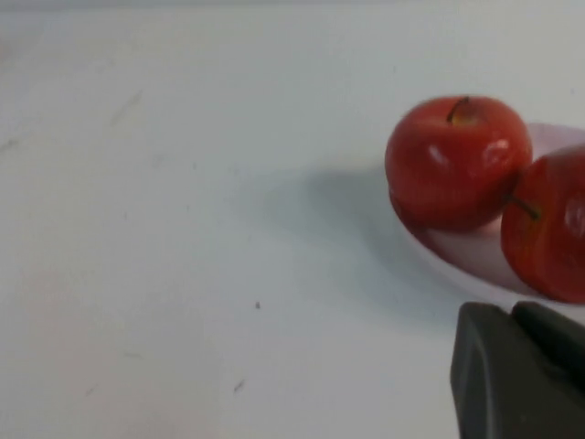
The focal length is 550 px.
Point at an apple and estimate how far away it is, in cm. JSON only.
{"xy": [460, 150], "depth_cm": 28.4}
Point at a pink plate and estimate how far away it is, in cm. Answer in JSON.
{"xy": [470, 260], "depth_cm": 30.4}
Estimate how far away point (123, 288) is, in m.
0.303
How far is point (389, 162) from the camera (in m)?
0.318
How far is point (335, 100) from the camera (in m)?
0.472
